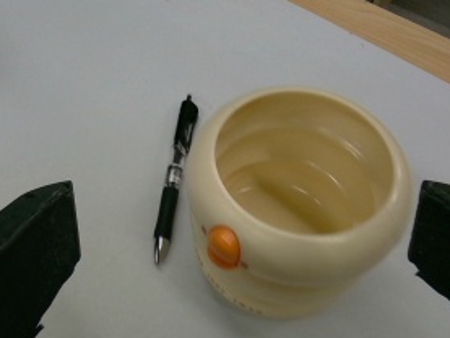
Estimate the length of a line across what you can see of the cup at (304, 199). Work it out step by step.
Real size ≈ 9.3 cm
Endpoints: (192, 215), (409, 185)
Apparent size = √((409 − 192)² + (215 − 185)²) = 219 px
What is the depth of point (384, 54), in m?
0.340
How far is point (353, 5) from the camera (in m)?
0.422
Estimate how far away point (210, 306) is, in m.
0.215
